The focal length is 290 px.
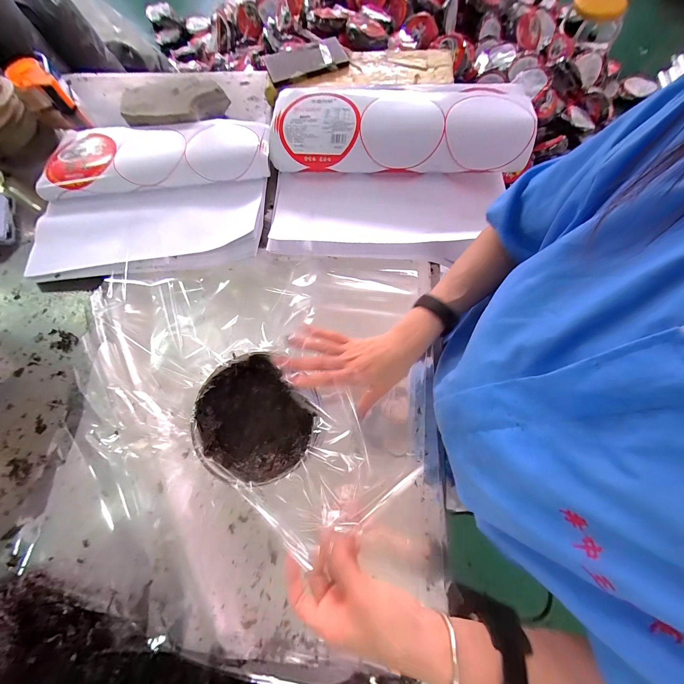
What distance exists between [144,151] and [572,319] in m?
0.785

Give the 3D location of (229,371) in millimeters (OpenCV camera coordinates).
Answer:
(-175, 45, 454)

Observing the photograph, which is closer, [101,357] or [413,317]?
[413,317]

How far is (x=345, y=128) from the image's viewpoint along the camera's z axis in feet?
1.833

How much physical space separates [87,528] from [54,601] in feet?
0.275

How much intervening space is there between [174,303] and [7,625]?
0.470 metres

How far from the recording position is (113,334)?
0.493 metres

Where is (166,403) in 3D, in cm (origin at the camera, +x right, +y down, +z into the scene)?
(-27.6, 9.7, 46.1)

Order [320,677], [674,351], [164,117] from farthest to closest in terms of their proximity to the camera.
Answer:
[164,117]
[320,677]
[674,351]

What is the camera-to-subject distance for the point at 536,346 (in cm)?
23.7

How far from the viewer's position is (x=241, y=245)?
51.3 cm

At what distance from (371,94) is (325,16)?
0.932m

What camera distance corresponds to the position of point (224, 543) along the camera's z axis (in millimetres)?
396

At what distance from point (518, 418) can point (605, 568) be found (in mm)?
102

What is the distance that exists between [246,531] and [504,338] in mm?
413

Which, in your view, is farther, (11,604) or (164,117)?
(164,117)

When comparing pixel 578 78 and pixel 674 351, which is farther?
pixel 578 78

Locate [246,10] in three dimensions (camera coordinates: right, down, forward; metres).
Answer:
(-0.480, -1.669, 1.471)

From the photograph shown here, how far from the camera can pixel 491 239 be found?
392mm

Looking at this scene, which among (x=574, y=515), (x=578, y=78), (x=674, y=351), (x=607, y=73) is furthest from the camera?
(x=607, y=73)

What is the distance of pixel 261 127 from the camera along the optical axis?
0.610 meters

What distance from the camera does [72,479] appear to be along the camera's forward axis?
0.443 meters

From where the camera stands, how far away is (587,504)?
0.195 metres
